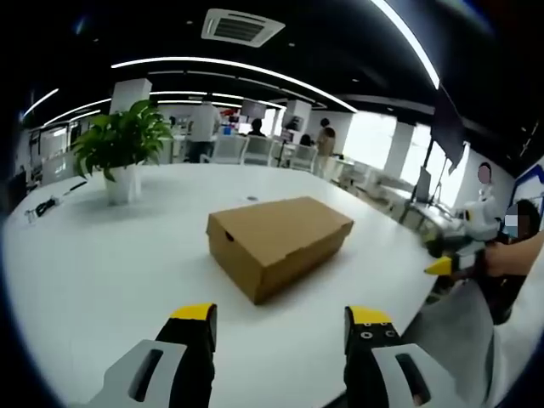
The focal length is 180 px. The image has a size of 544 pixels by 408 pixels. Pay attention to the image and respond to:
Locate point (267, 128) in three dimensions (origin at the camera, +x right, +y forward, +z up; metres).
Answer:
(-0.477, 5.582, 3.240)

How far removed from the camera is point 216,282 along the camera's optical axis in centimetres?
28.7

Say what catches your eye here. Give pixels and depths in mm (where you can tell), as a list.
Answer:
- potted green plant (123, 144)
- closed brown cardboard shoe box (275, 242): 273 mm

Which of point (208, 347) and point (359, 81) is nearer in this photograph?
point (208, 347)

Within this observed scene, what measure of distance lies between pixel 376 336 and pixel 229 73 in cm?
559.7

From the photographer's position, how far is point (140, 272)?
246 millimetres

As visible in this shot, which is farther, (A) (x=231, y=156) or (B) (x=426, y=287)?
(A) (x=231, y=156)

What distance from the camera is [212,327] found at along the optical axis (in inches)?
3.48

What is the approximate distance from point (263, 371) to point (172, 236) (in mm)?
337

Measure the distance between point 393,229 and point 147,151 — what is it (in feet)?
3.37

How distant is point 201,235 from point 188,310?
0.33 m

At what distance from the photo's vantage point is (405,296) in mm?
338

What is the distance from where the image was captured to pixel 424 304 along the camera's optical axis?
12.33 inches

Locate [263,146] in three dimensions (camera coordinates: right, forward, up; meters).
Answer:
(-0.264, 2.454, 1.113)

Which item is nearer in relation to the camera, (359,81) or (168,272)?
(168,272)

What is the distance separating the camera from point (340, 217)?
1.386 feet

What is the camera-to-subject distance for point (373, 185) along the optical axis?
13.760 ft

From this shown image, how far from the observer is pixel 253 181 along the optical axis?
851 mm
